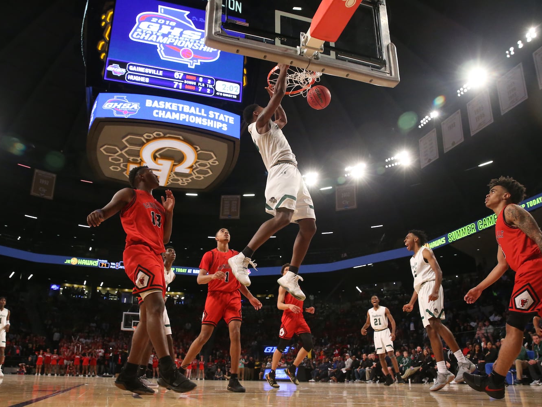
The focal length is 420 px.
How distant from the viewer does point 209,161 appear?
1534 cm

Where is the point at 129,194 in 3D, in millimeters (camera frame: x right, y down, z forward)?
(-1288, -79, 3788)

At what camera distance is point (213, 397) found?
12.6ft

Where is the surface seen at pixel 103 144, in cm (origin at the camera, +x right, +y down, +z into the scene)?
(-569, -201, 1416)

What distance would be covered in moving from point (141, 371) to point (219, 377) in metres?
16.8

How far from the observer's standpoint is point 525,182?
63.7ft

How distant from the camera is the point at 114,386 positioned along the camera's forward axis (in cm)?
577

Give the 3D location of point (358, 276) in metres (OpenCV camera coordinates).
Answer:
(5.92, 4.97, 28.09)

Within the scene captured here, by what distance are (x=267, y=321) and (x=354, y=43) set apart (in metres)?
24.6

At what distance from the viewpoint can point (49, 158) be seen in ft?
76.5

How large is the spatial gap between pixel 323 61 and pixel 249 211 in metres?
23.0

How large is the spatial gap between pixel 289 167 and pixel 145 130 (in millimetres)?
9990

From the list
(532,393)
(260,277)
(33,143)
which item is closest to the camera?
(532,393)

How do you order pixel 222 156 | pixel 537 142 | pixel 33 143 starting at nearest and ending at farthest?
pixel 222 156
pixel 537 142
pixel 33 143

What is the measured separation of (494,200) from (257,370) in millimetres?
20232

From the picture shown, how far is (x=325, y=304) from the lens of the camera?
2807 centimetres

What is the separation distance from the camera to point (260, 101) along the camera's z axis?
22398 millimetres

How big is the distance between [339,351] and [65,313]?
678 inches

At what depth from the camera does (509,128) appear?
1737 cm

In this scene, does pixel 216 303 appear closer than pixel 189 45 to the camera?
Yes

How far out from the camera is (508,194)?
12.5 ft

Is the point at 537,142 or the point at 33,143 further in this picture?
the point at 33,143

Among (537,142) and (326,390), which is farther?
(537,142)
